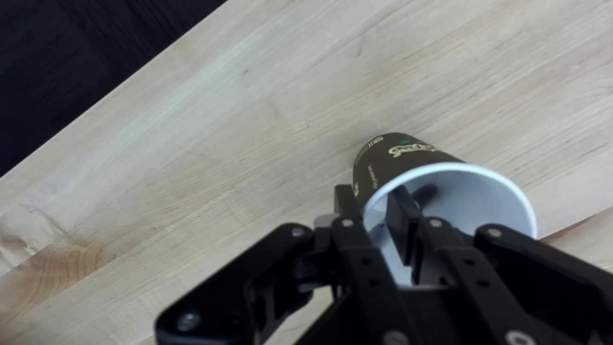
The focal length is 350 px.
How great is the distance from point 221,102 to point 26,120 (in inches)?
52.97

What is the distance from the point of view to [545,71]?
24.1 centimetres

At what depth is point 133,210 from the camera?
29.9 centimetres

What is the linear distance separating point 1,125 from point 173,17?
759 millimetres

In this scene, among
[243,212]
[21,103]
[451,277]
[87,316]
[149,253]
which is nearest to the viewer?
[451,277]

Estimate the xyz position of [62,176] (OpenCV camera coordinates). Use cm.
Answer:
(-20.5, 0.2, 29.2)

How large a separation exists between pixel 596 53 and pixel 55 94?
1.432 metres

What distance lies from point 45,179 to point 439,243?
31.9 centimetres

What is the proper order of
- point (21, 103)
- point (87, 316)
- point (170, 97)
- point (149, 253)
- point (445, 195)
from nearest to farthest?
point (445, 195) < point (170, 97) < point (149, 253) < point (87, 316) < point (21, 103)

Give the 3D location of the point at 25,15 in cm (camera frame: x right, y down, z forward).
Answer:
(-89.3, -50.0, 111.1)

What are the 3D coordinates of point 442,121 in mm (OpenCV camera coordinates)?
(98, -38, 257)

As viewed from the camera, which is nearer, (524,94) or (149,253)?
(524,94)

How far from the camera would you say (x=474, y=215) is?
8.16 inches

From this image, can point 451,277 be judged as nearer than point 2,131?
Yes

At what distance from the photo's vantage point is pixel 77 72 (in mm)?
1160

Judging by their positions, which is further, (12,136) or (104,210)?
(12,136)

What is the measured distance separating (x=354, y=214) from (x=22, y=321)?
1.296 ft

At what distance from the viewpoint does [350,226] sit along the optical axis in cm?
12.5

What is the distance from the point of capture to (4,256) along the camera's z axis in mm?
325

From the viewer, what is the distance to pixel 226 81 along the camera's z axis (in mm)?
257

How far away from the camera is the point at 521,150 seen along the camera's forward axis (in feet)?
0.854

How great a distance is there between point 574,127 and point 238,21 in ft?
0.820

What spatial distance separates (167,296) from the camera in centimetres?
32.9
